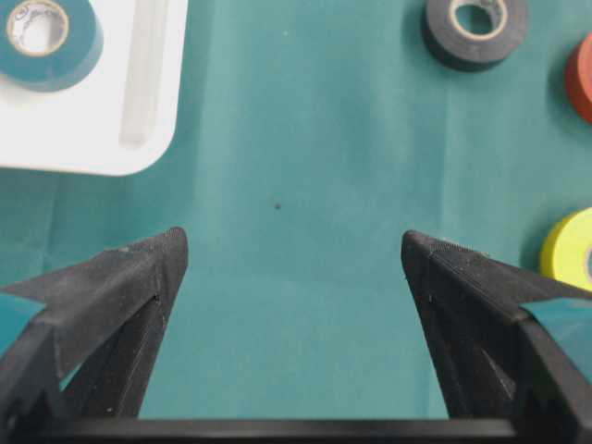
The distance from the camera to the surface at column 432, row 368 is 14 inches.
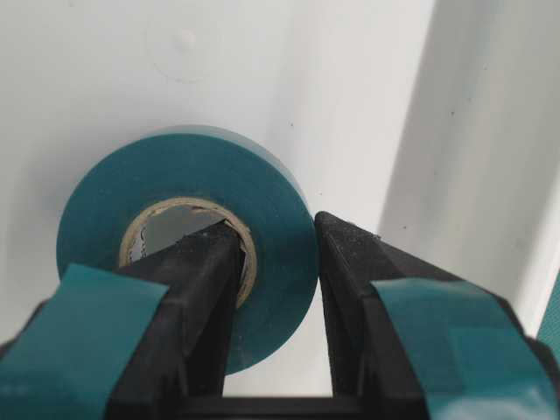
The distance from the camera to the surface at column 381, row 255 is 5 inches.
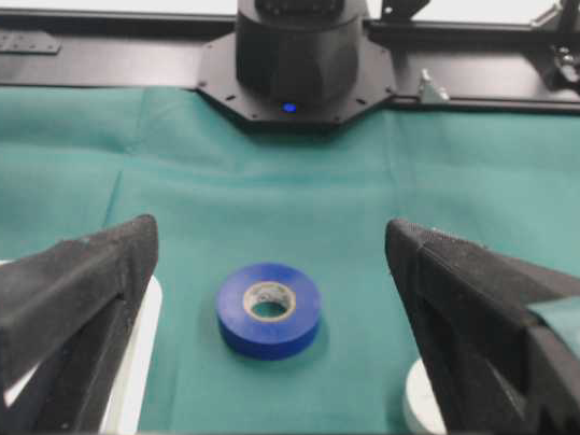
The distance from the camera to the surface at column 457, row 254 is 5 inches.
